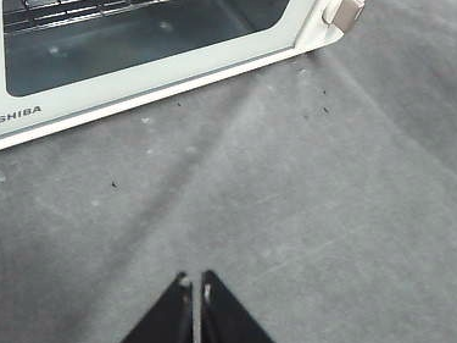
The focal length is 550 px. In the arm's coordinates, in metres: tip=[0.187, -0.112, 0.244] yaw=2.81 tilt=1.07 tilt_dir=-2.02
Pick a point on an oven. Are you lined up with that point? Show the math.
Oven: at (128, 7)
Where the gripper would land, going straight down: below the image
Offset right in the image ≈ -0.024 m
Offset up in the image ≈ 0.342 m
Image right, in the arm's axes = (cos(yaw), sin(yaw)) = (cos(2.81), sin(2.81)) = (-0.946, 0.326)
Image up, in the arm's axes = (-sin(yaw), cos(yaw)) = (-0.326, -0.946)
Move = offset right × image right + offset up × image up = -0.024 × (-0.946, 0.326) + 0.342 × (-0.326, -0.946) = (-0.089, -0.331) m
Goal = tip + move = (0.187, -0.112) + (-0.089, -0.331) = (0.098, -0.443) m
Length of the move = √((-0.089)² + (-0.331)²) = 0.343 m
Lined up (within 0.02 m)? 0.343 ≥ 0.02, so no
